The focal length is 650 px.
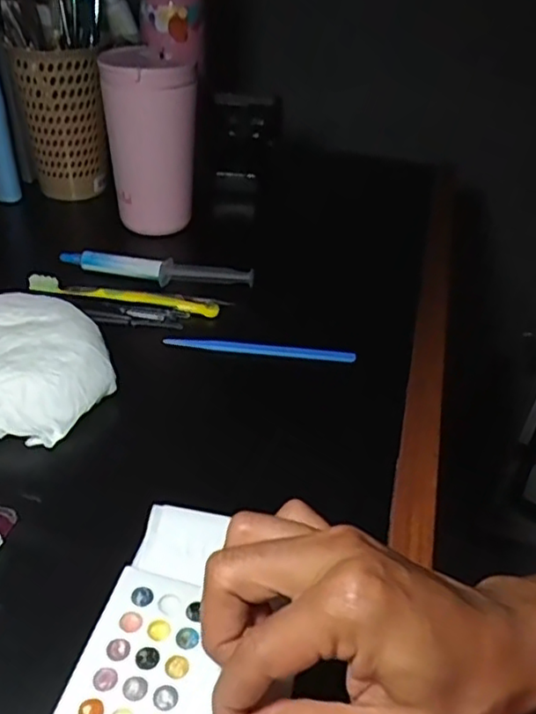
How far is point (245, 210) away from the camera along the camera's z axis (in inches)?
27.32

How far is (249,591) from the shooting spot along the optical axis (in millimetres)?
247

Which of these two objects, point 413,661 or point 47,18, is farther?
point 47,18

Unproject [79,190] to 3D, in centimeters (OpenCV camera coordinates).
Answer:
(-19.5, -17.2, 66.9)

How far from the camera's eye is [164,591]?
30.8 centimetres

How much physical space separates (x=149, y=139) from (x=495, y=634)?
1.513 ft

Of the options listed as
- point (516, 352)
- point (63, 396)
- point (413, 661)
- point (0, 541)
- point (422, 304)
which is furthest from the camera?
point (516, 352)

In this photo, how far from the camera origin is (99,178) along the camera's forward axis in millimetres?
665

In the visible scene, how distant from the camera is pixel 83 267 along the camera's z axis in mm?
553

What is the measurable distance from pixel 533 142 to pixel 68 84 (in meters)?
0.64

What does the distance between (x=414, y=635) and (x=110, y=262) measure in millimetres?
414

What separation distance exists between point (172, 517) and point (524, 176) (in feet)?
2.93

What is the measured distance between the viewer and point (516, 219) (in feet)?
3.80

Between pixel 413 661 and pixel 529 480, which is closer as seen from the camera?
pixel 413 661

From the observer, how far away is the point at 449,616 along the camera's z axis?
0.769 ft

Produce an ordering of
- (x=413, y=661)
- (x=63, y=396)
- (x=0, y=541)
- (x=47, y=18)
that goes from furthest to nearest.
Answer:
(x=47, y=18), (x=63, y=396), (x=0, y=541), (x=413, y=661)

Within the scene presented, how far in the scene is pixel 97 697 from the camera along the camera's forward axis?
26.6 cm

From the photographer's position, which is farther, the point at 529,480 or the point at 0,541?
the point at 529,480

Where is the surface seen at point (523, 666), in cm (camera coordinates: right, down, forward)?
(9.4, 11.4, 23.7)

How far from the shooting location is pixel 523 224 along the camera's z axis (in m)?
1.17

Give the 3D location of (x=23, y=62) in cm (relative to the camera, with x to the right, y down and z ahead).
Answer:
(-21.9, -26.3, 57.9)

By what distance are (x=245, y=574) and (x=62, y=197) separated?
54.0 centimetres

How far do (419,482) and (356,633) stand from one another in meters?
0.18
